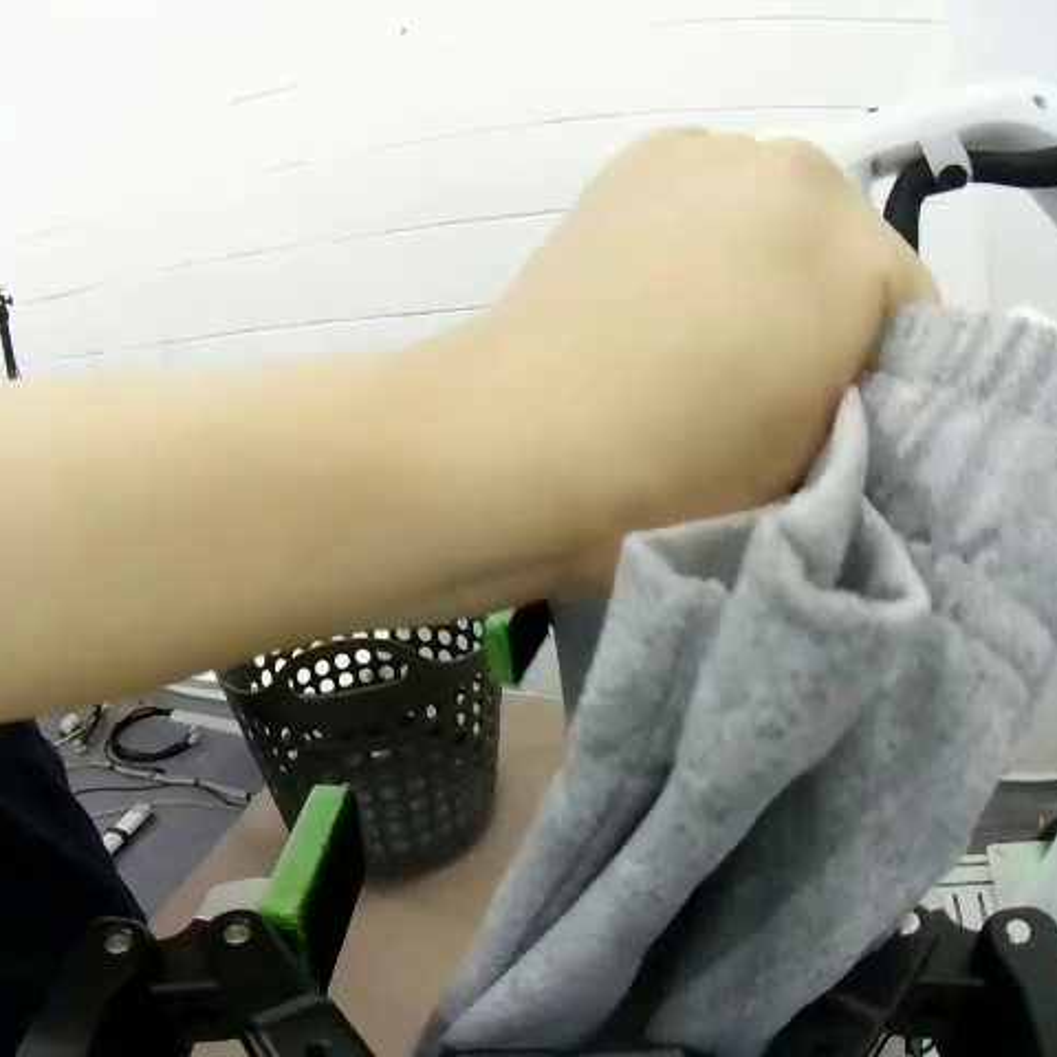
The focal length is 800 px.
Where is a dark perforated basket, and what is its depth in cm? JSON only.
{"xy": [390, 714], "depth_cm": 55.5}
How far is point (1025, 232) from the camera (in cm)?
122.3
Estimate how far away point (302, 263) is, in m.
1.840
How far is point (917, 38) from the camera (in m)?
1.206
